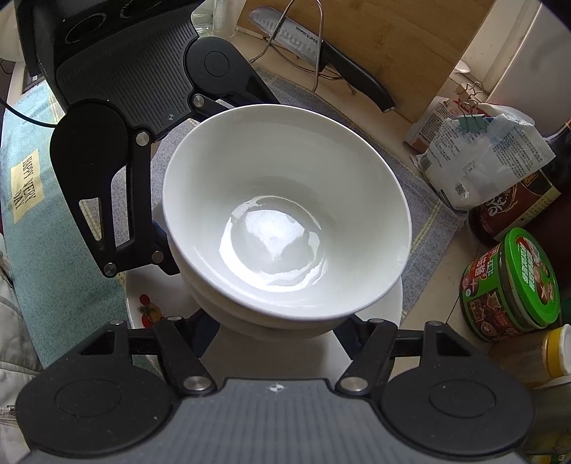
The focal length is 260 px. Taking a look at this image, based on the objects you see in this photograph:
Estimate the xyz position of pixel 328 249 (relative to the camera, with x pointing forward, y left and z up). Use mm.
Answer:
(129, -26, -3)

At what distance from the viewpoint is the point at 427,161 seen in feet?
0.92

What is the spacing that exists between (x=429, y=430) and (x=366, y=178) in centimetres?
11.0

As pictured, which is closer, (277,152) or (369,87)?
(277,152)

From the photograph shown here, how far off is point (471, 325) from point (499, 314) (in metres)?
0.04

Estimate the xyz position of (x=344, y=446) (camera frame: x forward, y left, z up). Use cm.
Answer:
(3.6, -1.2, -3.6)

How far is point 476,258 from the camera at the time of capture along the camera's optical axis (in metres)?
0.25

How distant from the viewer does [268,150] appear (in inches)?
5.06

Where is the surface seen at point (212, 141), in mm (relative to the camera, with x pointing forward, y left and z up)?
(111, 29, 46)

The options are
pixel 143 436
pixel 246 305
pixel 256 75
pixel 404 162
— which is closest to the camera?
pixel 143 436

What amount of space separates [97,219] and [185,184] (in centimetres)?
17.2

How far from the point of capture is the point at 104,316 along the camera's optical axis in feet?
0.57

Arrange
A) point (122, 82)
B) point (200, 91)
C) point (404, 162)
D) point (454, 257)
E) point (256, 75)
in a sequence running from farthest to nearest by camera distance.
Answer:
point (404, 162) > point (454, 257) > point (256, 75) > point (200, 91) > point (122, 82)

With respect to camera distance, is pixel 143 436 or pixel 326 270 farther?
pixel 326 270

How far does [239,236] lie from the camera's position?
0.13 meters

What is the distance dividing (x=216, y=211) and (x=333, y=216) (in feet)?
0.19

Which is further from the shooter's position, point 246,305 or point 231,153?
point 231,153

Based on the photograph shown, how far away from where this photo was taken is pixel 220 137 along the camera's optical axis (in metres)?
0.11

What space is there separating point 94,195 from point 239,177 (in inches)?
2.90

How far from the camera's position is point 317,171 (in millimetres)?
133

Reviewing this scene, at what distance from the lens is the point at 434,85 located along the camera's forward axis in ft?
0.75

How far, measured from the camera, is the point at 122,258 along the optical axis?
0.12 m
